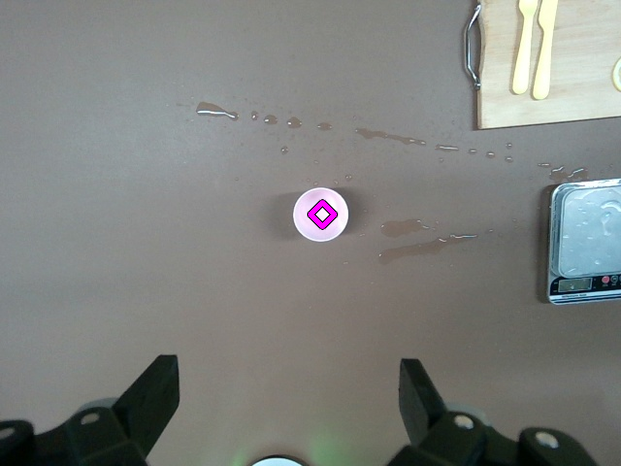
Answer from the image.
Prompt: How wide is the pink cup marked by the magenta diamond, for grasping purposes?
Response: 82 mm.

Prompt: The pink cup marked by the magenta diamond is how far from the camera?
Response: 585 mm.

